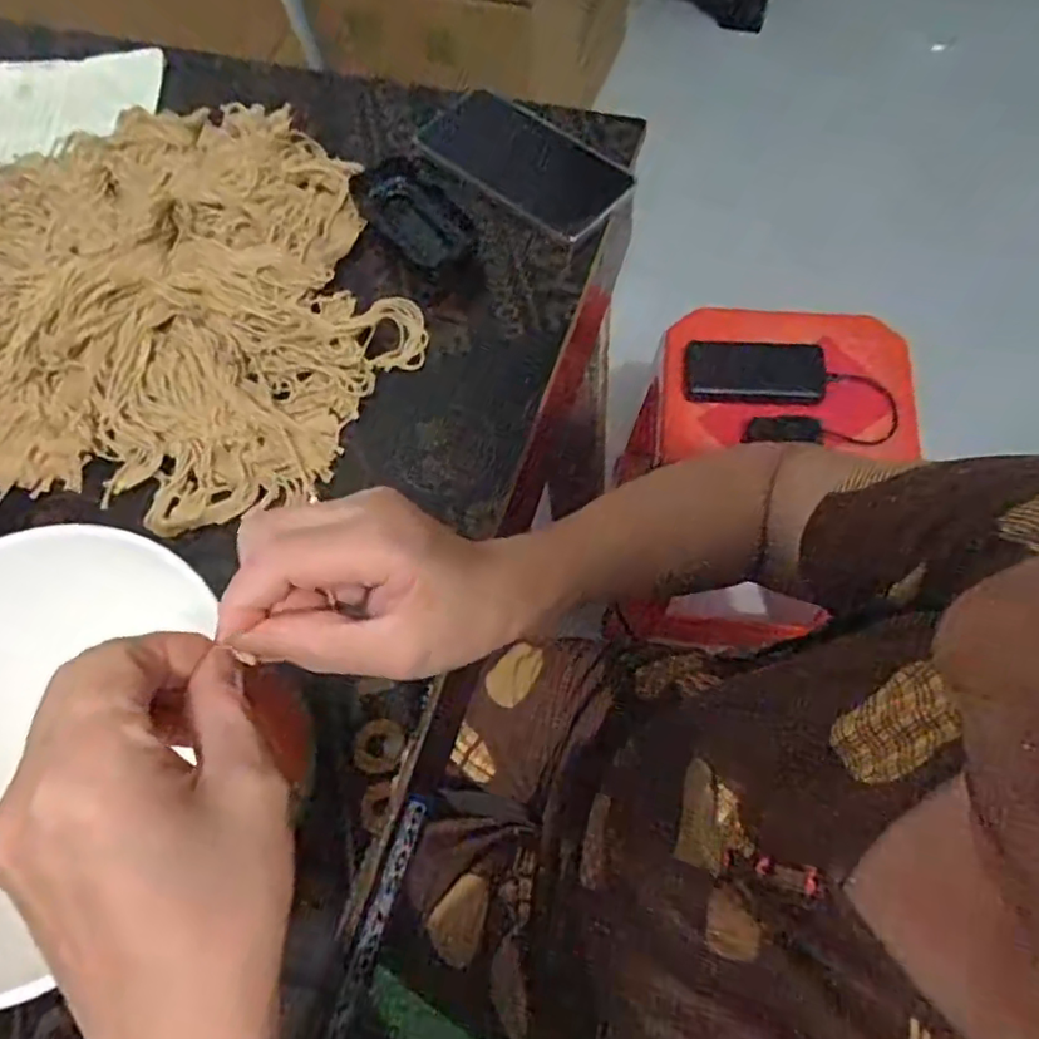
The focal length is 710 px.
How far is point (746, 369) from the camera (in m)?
0.865
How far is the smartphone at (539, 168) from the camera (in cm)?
54.3
